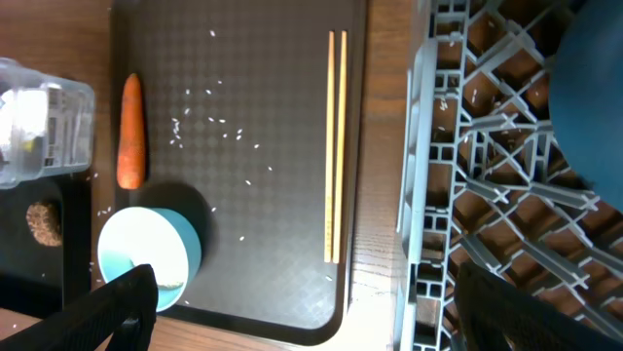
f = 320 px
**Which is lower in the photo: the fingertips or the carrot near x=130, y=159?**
The fingertips

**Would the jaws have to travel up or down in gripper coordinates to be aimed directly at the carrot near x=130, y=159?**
Down

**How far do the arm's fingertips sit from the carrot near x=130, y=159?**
About 0.347 m

